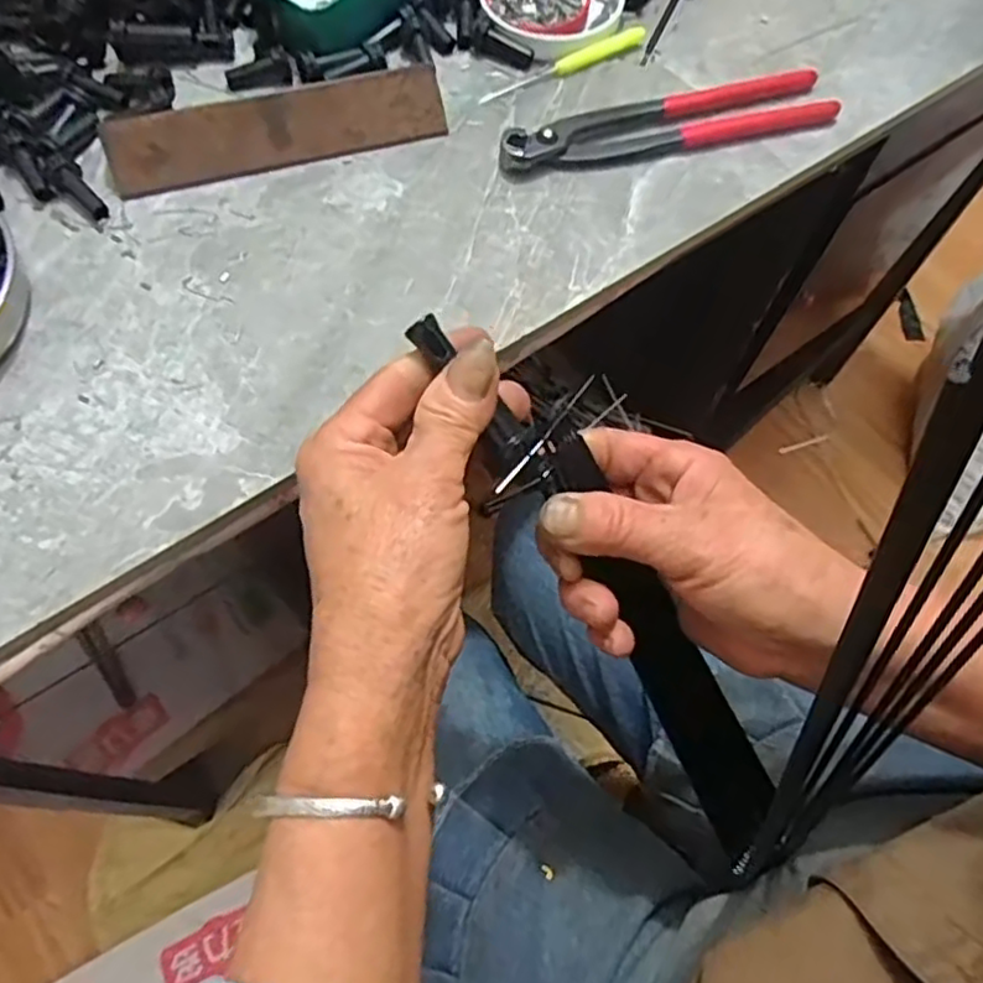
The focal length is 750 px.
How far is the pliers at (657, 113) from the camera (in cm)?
43.0
